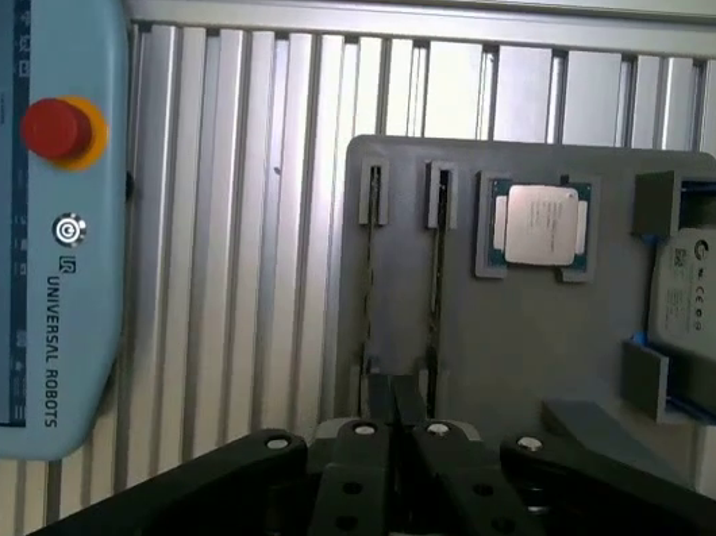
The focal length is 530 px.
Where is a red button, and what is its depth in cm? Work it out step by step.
Location: (54, 128)
Endpoints: (56, 99), (56, 159)
Apparent size = 159 - 99 = 60 px
Physical size ≈ 2.9 cm
Distance = focal length · physical size / apparent size = 530 · 2.9 / 60 = 25.6 cm
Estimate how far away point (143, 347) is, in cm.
31.4
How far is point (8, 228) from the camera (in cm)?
27.6
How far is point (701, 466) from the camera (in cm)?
30.8
